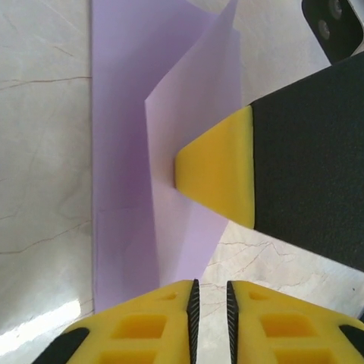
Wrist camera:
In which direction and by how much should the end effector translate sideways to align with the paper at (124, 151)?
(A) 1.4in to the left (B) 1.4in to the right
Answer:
(A)
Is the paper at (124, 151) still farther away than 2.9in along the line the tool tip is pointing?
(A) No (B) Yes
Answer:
(A)
